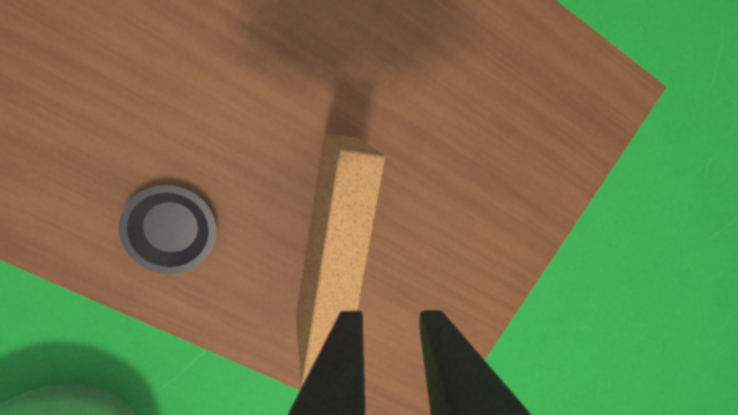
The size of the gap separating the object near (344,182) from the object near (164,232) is 2.1 inches.
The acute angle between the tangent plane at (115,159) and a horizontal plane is 0°.
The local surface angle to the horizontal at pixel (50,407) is 86°.
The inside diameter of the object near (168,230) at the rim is 1.8 inches.
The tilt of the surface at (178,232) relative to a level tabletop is 0°.
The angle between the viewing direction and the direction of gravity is 17°.
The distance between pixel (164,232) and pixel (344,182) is 5.2 inches.
